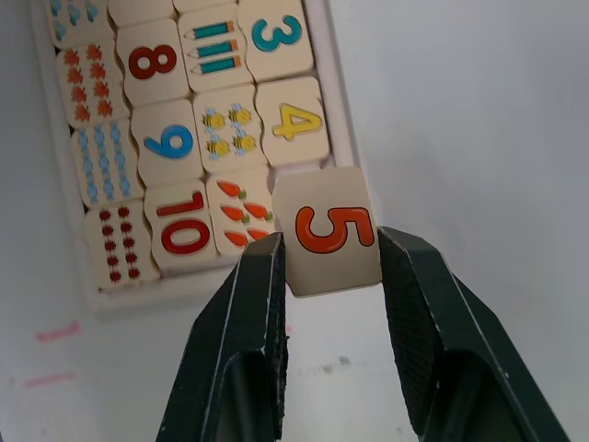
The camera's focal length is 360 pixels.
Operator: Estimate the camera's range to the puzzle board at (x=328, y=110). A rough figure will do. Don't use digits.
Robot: Sixteen centimetres
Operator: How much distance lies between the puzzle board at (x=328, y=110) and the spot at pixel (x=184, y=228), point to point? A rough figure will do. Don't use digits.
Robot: Eight centimetres
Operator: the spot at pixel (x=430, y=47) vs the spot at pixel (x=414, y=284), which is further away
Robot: The spot at pixel (x=430, y=47)
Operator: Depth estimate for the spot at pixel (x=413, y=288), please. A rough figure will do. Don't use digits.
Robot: Seven centimetres
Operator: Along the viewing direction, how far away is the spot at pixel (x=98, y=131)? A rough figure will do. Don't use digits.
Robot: Sixteen centimetres
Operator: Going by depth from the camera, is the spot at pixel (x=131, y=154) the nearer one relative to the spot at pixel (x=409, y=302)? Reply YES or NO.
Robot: NO
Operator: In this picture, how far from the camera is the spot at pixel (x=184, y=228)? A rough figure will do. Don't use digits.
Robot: Sixteen centimetres
